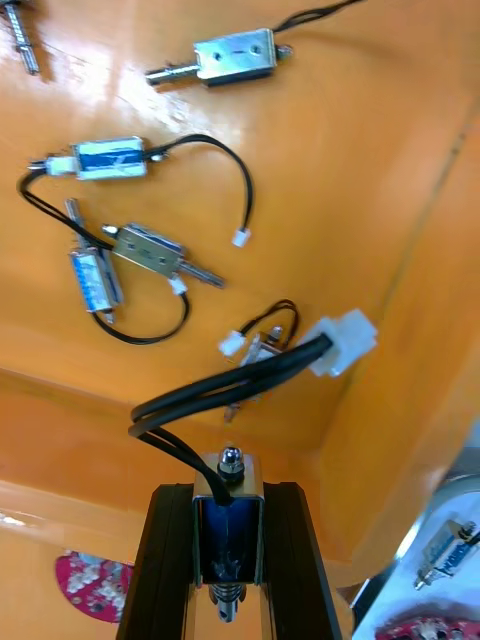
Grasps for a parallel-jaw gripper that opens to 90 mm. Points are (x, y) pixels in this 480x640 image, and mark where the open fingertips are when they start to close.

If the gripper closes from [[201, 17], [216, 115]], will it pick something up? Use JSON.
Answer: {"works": true}

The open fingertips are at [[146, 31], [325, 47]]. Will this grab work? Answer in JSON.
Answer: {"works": false, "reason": "blocked"}

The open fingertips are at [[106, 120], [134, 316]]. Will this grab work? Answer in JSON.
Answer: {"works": true}

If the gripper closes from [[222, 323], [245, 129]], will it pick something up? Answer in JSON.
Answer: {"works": false, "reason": "slips"}

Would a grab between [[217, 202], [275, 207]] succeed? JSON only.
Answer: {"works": true}

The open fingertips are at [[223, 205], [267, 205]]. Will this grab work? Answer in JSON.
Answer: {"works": true}

